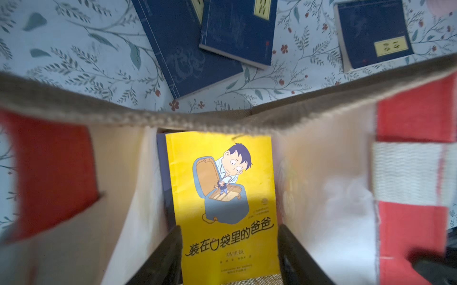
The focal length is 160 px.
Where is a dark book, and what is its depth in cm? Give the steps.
Pixel: (238, 22)
Edge pixels: (201, 26), (273, 34)
Span in the image = √((273 - 201)² + (34 - 26)²) = 72 px
Real span ≈ 13.0 cm
Distance = focal length · real span / span in the image = 160 · 13.0 / 72 = 28.9 cm
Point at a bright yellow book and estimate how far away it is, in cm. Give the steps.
Pixel: (221, 166)
Edge pixels: (174, 210), (275, 202)
Span in the image = √((275 - 174)² + (210 - 202)²) = 101 px
Real span ≈ 12.8 cm
Distance = focal length · real span / span in the image = 160 · 12.8 / 101 = 20.3 cm
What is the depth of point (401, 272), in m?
0.115
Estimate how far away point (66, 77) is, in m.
0.235
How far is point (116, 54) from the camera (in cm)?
24.8
